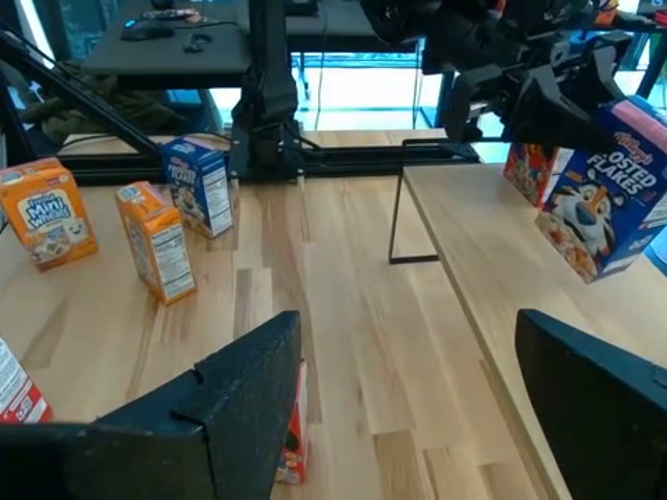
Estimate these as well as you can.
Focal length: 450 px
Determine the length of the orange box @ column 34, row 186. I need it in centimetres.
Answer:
about 12.7 centimeters
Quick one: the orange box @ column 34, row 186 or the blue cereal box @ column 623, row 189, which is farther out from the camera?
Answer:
the orange box
